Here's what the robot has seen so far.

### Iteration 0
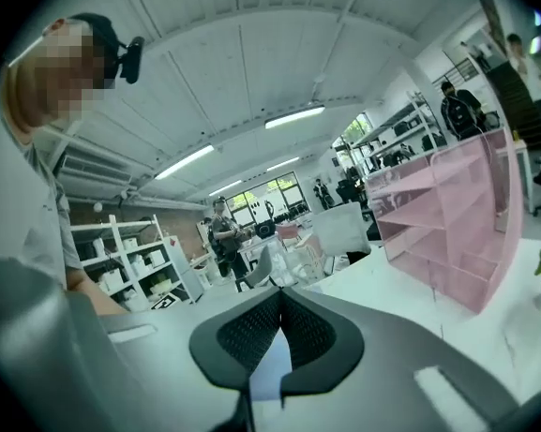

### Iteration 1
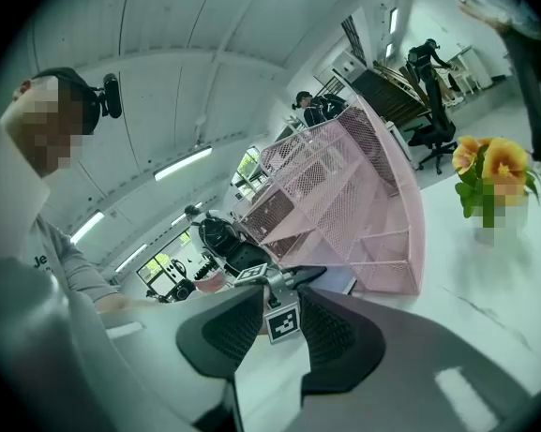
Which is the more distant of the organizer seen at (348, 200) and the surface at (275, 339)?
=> organizer seen at (348, 200)
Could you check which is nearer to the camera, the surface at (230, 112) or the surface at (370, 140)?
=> surface at (370, 140)
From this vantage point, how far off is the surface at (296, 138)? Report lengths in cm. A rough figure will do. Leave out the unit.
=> 22
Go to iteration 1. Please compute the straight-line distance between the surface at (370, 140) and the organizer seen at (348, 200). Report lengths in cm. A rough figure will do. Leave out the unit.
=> 22
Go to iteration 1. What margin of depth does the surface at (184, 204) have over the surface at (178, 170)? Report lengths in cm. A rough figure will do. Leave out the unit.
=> 113
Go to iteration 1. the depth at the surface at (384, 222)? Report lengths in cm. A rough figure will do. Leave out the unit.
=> 29
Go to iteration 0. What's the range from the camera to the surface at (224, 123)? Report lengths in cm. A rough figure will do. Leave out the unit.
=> 226
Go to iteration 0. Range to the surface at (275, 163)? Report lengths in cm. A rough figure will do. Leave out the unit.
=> 459
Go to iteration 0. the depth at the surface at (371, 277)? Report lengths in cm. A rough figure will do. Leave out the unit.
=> 34
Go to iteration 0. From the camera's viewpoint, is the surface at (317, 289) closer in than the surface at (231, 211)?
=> yes
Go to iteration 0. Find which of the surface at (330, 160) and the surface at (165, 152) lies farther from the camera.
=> surface at (330, 160)
